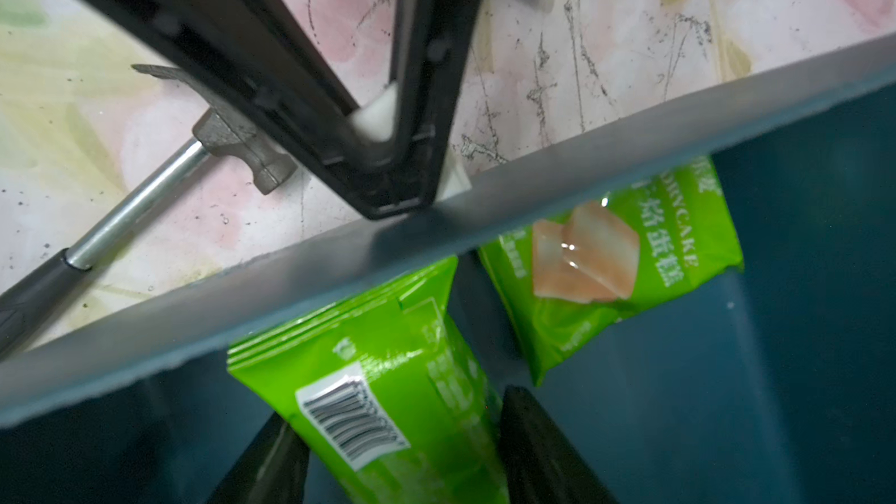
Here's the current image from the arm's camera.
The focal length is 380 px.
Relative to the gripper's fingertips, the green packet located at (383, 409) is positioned 0.4 centimeters left, 1.8 centimeters up and 1.2 centimeters back.
